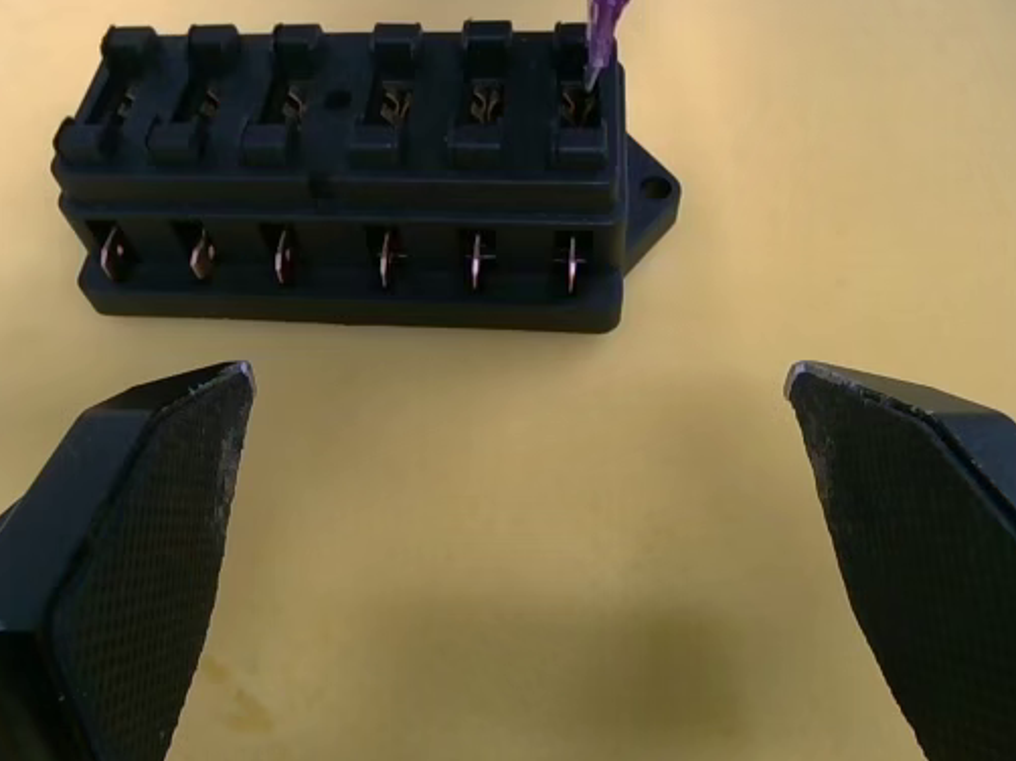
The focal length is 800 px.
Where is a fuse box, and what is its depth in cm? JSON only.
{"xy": [349, 185], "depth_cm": 12.2}
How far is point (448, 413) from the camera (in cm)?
12.9
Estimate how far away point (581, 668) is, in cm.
10.5
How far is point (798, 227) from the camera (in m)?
0.14
